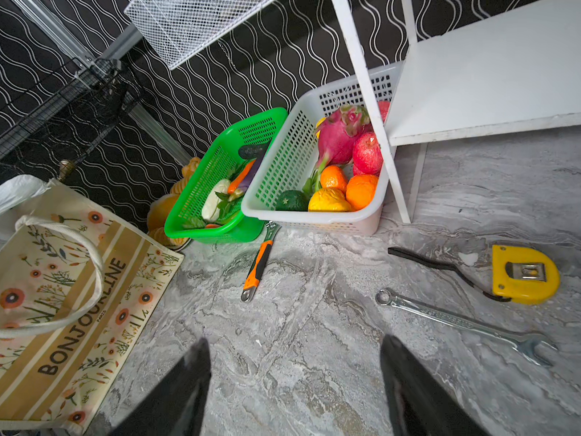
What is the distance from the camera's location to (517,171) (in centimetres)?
33.9

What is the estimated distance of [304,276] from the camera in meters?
0.429

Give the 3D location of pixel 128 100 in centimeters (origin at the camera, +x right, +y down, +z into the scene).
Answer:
(-47.1, -32.1, 71.1)

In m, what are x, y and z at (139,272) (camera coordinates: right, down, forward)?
(-0.349, 0.118, 0.579)

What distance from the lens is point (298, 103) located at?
579 millimetres

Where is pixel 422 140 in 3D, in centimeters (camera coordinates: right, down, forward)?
(14.2, -7.8, 25.6)

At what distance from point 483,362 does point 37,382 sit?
672 millimetres

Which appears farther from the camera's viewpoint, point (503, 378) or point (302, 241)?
point (302, 241)

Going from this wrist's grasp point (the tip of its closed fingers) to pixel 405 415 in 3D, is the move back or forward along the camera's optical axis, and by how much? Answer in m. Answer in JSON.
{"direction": "back", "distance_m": 0.017}

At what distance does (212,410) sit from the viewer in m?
0.380

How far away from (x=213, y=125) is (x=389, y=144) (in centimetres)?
65.3

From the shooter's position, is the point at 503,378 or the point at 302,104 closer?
the point at 503,378

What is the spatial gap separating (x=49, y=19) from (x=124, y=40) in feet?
0.735

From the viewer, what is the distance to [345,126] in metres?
0.403

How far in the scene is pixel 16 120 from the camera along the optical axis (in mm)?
591

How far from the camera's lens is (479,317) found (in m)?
0.276

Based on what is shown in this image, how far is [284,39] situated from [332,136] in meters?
0.260

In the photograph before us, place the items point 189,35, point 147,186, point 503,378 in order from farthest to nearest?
1. point 147,186
2. point 189,35
3. point 503,378

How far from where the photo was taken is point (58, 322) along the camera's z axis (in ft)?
1.418

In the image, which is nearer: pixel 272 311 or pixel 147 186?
pixel 272 311

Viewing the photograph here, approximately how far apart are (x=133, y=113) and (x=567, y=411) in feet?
3.486

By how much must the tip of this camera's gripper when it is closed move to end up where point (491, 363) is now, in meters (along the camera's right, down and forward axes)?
(0.208, 0.093, 0.155)

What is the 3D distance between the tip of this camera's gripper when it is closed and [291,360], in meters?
0.303

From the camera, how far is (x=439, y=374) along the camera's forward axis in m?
0.268

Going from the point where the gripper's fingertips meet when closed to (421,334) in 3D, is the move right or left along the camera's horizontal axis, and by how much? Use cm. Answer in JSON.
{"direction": "right", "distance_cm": 15.8}

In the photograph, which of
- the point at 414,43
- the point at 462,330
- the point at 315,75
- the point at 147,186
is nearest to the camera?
the point at 462,330

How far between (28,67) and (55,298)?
0.563 m
